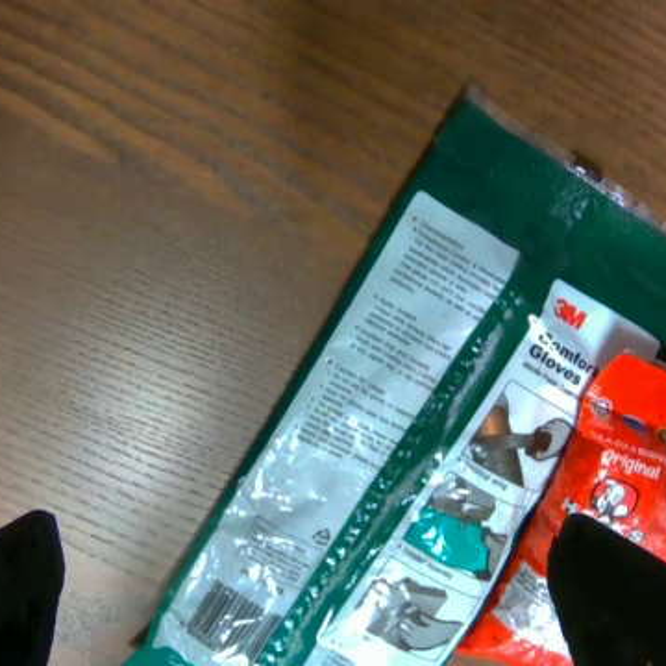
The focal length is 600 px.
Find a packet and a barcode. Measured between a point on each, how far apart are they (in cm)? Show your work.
Packet: pixel (522, 278), depth ≈ 25.1 cm
Barcode: pixel (230, 626), depth ≈ 27.9 cm
Difference in the image plane ≈ 20.3 cm
Depth difference = 27.9 - 25.1 = 2.8 cm
Distance = √(difference in the image plane² + depth difference²) = √(20.3² + 2.8²) = 20.5 cm
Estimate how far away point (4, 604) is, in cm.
8.0
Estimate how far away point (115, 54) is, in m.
0.237
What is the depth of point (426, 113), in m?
0.245
